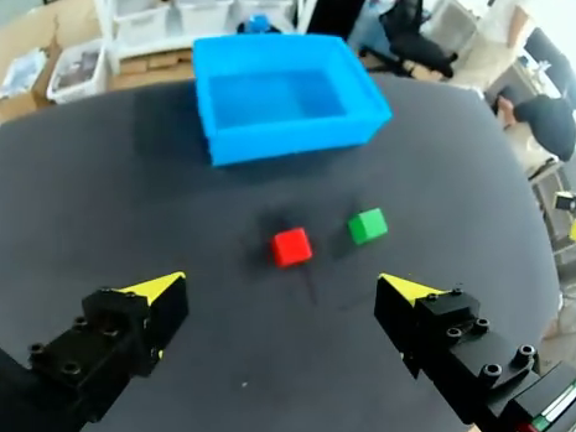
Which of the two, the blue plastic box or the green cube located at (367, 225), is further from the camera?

blue plastic box

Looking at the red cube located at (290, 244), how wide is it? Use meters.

0.035

